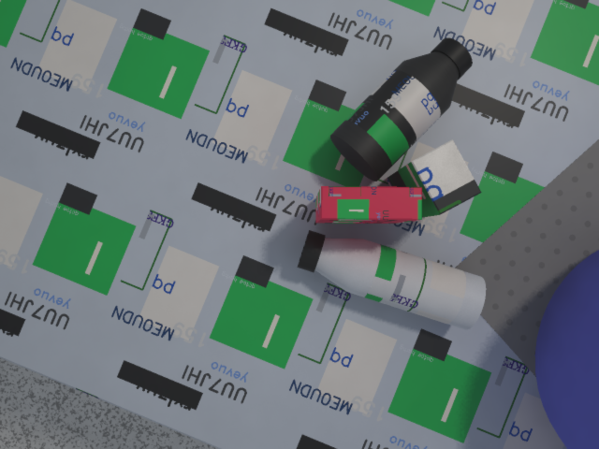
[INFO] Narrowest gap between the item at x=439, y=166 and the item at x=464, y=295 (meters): 0.026 m
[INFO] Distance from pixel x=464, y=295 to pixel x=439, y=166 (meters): 0.102 m
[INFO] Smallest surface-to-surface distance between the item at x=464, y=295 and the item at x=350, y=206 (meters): 0.007 m
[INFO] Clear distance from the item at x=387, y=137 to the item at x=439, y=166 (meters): 0.004 m
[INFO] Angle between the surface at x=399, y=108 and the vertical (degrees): 88 deg
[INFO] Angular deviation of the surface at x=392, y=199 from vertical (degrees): 90 deg
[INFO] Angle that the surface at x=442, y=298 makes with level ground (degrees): 9 deg
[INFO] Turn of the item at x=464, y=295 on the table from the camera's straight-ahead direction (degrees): 70 deg
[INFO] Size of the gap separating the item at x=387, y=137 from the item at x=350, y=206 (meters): 0.011 m
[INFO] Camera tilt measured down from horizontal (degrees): 89 deg
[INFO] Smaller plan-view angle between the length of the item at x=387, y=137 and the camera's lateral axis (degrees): 46 deg
